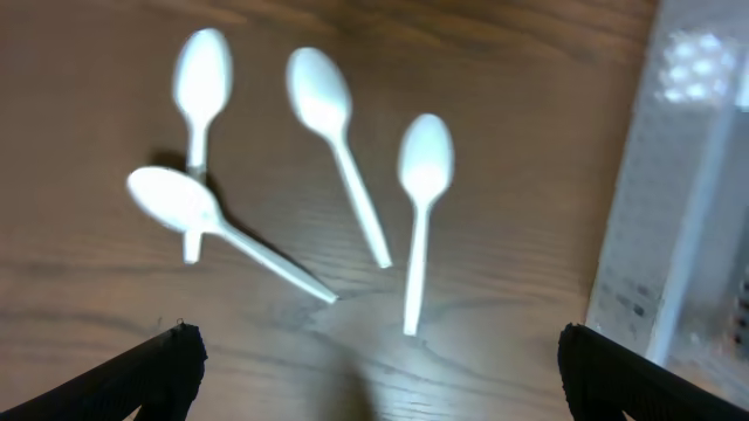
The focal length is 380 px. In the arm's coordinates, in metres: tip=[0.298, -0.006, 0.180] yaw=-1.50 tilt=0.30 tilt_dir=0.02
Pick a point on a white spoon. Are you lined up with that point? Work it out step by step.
White spoon: at (425, 165)
Spot straight below the gripper: (371, 217)
Gap right in the image: about 0.038 m
Gap up in the image: about 0.039 m
Image right, in the arm's axes = (cos(yaw), sin(yaw)) = (cos(-1.50), sin(-1.50)) = (0.071, -0.997)
Image up, in the arm's axes = (-sin(yaw), cos(yaw)) = (0.997, 0.071)
Move = gap right * image right + gap up * image up = 0.038 * (0.071, -0.997) + 0.039 * (0.997, 0.071) = (0.042, -0.035) m
Target = tip + move = (0.298, -0.006) + (0.042, -0.035) = (0.340, -0.041) m
Distance to move = sqrt(0.042^2 + (-0.035)^2) = 0.055 m
Lined up (within 0.02 m)? 0.055 >= 0.02, so no
